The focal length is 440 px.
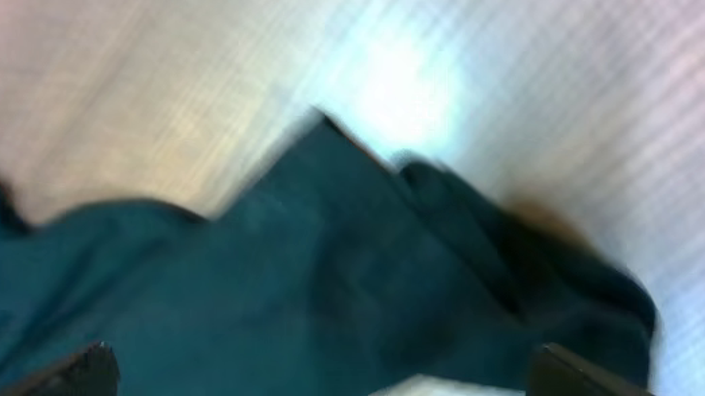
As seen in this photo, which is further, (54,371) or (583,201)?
(583,201)

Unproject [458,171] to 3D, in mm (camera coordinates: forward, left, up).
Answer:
(211, -50, 12)

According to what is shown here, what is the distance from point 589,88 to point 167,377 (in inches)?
10.92

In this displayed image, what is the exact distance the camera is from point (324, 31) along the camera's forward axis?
0.716 ft

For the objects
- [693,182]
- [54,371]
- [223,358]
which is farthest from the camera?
[223,358]

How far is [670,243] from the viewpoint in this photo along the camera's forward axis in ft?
0.641

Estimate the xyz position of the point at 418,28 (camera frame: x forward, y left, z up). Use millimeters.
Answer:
(208, -30, 79)

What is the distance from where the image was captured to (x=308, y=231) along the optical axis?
0.231m

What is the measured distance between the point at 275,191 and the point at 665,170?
0.177 m

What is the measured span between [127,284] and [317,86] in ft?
0.549

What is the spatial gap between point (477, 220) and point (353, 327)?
3.34 inches

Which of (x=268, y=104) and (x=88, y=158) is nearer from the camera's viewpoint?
(x=268, y=104)

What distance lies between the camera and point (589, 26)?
0.633 ft

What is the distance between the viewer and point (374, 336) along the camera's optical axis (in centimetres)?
22.9

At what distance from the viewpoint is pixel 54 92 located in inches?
10.21

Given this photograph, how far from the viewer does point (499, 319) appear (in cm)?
20.9

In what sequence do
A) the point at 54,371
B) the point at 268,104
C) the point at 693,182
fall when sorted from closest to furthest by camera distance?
the point at 54,371, the point at 693,182, the point at 268,104

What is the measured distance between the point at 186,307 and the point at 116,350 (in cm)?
6.2

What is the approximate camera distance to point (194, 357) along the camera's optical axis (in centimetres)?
25.6

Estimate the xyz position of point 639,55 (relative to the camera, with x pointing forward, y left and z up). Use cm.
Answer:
(19.0, -11.9, 5.9)

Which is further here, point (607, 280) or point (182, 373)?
point (182, 373)

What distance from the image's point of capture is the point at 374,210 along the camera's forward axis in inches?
8.74

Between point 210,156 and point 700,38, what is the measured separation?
8.99 inches
